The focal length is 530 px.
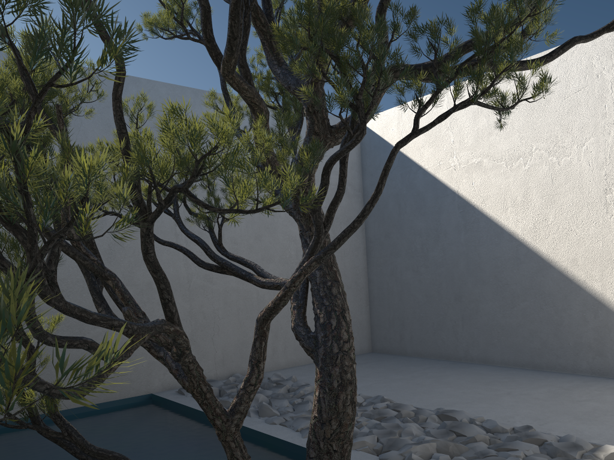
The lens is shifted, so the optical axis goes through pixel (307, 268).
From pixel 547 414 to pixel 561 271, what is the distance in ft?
5.35

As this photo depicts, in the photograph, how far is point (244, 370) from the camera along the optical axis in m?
5.17

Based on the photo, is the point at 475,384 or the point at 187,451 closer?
the point at 187,451

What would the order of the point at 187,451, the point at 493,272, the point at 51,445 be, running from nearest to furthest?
the point at 187,451 < the point at 51,445 < the point at 493,272

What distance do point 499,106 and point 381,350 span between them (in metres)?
4.89

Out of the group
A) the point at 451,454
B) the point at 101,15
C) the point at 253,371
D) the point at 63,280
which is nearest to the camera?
the point at 101,15

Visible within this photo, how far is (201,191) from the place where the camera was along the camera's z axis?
16.3ft

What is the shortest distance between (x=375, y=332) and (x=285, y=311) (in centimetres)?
127

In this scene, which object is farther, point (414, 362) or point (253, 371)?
point (414, 362)

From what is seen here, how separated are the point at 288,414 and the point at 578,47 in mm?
3715

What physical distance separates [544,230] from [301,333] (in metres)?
3.37

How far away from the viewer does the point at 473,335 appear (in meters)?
5.18

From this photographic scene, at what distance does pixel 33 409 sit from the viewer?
5.35ft

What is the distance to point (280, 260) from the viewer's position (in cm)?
550

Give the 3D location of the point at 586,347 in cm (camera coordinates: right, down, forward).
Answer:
(229, 65, 435)

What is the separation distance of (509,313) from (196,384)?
3924mm

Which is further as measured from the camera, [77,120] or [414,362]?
[414,362]

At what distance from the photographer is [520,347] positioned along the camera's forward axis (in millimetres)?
4804

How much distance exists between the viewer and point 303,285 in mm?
2110

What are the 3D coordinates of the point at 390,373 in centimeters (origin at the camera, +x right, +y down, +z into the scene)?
(77, 97, 489)

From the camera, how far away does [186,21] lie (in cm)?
229

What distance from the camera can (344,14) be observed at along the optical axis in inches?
59.8

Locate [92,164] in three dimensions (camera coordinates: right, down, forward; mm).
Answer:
(-260, -126, 642)
